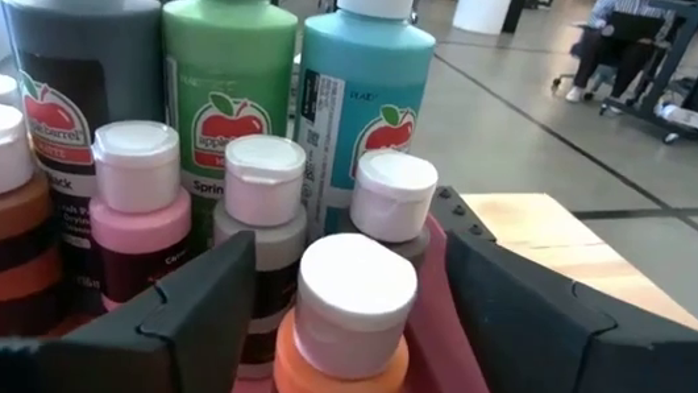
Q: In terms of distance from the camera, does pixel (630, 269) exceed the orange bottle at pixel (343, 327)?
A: yes
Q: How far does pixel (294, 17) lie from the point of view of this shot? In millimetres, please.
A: It's 152 mm away.
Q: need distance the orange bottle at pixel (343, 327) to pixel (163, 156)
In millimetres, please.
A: 80 mm or so.
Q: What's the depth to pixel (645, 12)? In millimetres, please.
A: Somewhere near 3244 mm.
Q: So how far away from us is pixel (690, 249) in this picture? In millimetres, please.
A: It's 1956 mm away.
